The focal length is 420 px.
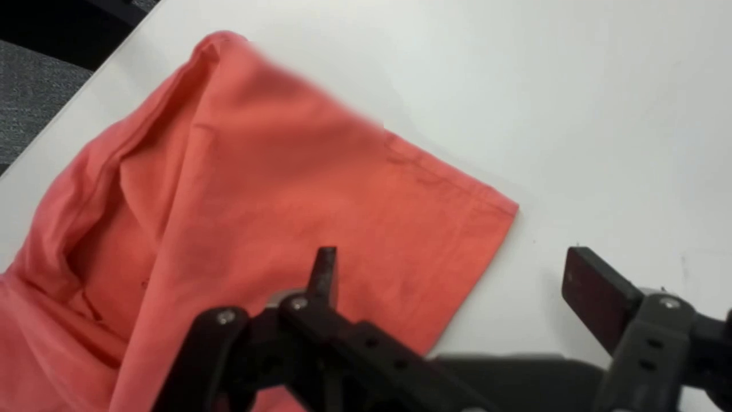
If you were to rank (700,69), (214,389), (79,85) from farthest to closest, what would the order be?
(79,85)
(700,69)
(214,389)

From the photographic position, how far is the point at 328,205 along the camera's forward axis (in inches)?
8.46

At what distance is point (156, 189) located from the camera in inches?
8.53

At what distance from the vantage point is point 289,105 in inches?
7.94

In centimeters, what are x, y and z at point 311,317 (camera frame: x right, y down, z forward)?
(-1.5, 2.9, 10.9)

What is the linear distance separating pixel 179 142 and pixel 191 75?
35 millimetres

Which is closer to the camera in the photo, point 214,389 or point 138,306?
point 214,389

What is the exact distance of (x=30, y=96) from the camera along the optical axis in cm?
108.0

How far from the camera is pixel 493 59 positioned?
7.97 inches

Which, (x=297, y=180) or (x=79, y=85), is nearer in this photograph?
(x=297, y=180)

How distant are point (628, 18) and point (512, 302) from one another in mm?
142

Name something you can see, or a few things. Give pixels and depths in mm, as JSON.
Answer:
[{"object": "red cloth", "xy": [286, 189], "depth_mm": 212}, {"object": "worktop", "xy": [572, 102], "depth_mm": 198}]

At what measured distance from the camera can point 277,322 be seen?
0.113 metres

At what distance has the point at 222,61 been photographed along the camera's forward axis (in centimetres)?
20.2

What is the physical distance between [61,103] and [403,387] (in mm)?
1301

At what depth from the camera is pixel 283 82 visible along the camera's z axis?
0.202 meters

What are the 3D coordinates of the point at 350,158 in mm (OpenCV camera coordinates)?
(-8, -24, 209)

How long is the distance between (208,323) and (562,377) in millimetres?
83
